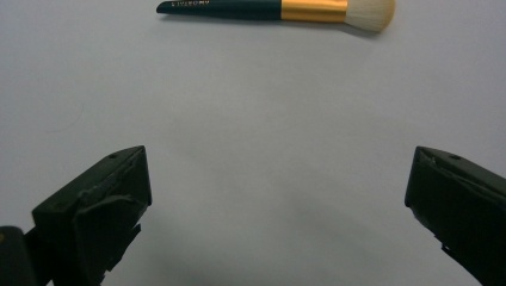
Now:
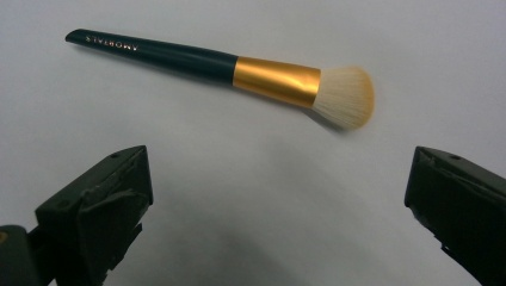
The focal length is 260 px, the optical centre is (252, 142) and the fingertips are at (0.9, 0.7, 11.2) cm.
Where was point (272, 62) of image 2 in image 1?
out of view
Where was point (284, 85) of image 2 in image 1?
[321, 7]
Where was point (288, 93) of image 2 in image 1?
[325, 12]
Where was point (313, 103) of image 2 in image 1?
[345, 16]
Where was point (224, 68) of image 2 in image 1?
[273, 3]
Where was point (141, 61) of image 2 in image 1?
[211, 16]
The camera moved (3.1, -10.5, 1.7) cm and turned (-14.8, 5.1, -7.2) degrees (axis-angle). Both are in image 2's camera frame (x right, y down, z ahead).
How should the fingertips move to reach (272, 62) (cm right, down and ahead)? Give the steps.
Same point in image 1: out of view, so can't triangulate
Depth by eye ≈ 14.4 cm
Right of the camera = (x - centre x) · depth / focal length = (272 - 252) · 14.4 / 260 = 1.1 cm
Down from the camera = (y - centre y) · depth / focal length = (62 - 142) · 14.4 / 260 = -4.4 cm
Offset = (right, down, depth) - fingertips = (1.1, -4.4, 14.4) - (0.9, 0.7, 11.2) = (0.2, -5.1, 3.2) cm
Between the fingers? no
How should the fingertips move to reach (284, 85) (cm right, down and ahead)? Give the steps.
Same point in image 1: (321, 7)
Lens distortion: small
Without the rotation = (321, 7) rotated by (14.8, -5.1, 7.2) degrees = (331, -78)
Shift in y = -78 - 85 = -163 px
Pixels from centre = -78 - 142 = -220 px
Depth = (focal length · move down - pixels from centre · move ahead) / shift = (260 · (-10.5) - (-220) · 1.7) / (-163) = (-2730 - (-374)) / (-163) = -2356 / (-163) = 14.5 cm
Right of the camera = (x - centre x) · depth / focal length = (284 - 252) · 14.5 / 260 = 1.8 cm
Down from the camera = (y - centre y) · depth / focal length = (85 - 142) · 14.5 / 260 = -3.2 cm
Offset = (right, down, depth) - fingertips = (1.8, -3.2, 14.5) - (0.9, 0.7, 11.2) = (0.9, -3.9, 3.3) cm
Between the fingers? no
